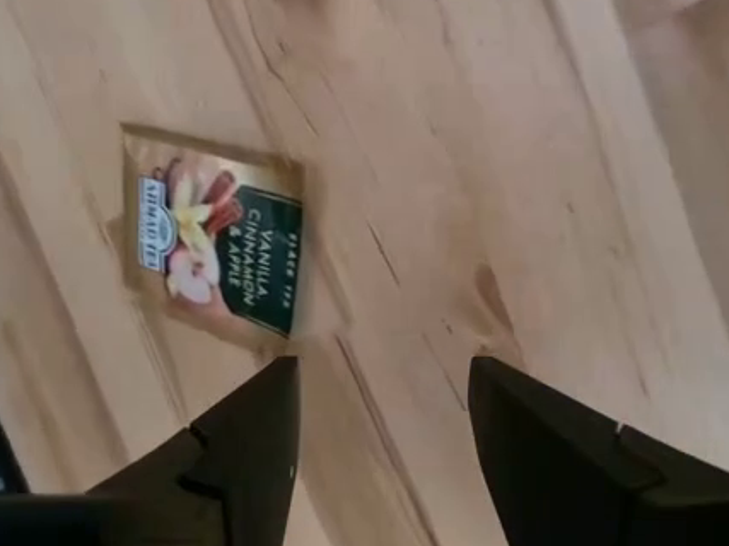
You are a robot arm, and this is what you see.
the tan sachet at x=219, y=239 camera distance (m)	0.182
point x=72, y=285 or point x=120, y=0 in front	point x=120, y=0
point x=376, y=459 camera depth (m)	0.174
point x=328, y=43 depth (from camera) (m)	0.150
